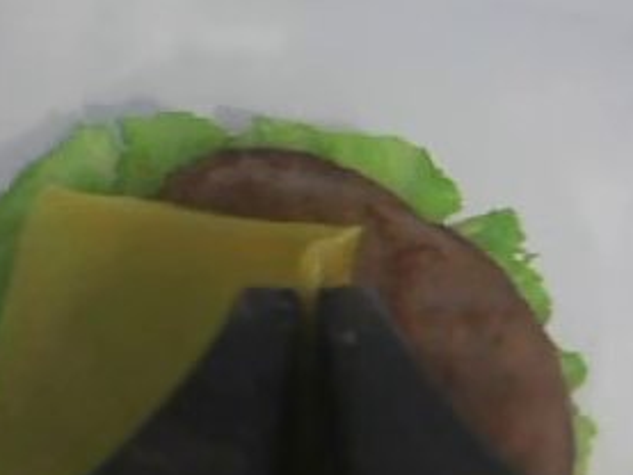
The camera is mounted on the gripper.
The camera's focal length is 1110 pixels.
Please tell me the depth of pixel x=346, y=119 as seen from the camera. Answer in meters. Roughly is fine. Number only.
0.22
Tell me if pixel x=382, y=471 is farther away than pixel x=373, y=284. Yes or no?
No
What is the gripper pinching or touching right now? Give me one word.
Cheese
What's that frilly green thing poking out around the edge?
A lettuce leaf
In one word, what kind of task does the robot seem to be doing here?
Assembly
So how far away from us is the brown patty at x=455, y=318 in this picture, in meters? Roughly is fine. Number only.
0.17
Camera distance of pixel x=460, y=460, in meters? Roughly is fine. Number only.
0.08
